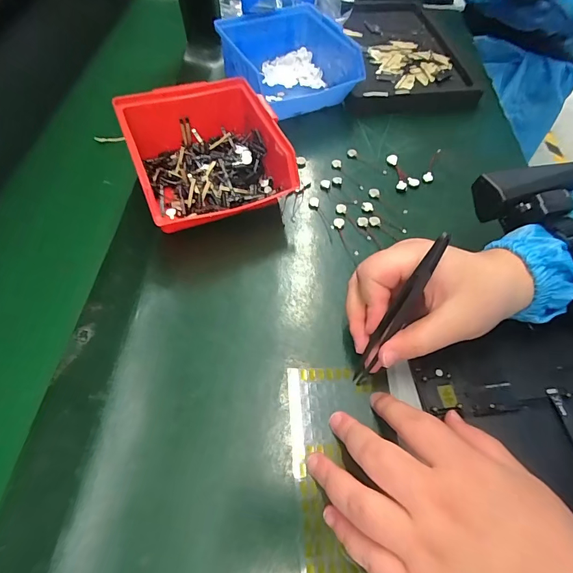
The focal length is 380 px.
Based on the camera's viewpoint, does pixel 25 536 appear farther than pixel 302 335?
No

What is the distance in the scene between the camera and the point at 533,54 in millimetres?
605

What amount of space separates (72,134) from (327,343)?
2.658 feet

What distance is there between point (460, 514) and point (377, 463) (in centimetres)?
4.2

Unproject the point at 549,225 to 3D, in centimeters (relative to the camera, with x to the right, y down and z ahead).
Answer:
(17.9, -4.2, 26.1)

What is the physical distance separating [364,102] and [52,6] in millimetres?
584

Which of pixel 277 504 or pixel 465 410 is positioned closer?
pixel 277 504

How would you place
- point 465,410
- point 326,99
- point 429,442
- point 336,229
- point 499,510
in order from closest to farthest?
point 499,510 → point 429,442 → point 465,410 → point 336,229 → point 326,99

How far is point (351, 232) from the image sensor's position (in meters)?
0.339

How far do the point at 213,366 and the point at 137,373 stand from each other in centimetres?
5.1

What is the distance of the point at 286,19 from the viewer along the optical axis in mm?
440

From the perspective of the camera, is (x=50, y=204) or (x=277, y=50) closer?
(x=277, y=50)

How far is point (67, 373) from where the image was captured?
0.836ft

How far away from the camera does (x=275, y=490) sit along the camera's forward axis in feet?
0.757

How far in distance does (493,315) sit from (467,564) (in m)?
0.135

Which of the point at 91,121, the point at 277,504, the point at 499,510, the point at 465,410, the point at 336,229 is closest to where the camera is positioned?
the point at 499,510

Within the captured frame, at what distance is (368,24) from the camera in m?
0.530

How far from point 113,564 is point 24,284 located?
0.854 metres

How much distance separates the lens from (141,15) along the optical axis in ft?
2.150

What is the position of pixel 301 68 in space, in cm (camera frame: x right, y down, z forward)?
(1.8, -26.5, 46.7)

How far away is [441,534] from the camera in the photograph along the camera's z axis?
0.577 ft

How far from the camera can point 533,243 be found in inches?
10.00

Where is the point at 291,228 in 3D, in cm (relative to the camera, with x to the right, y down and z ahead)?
(0.4, -5.2, 34.5)
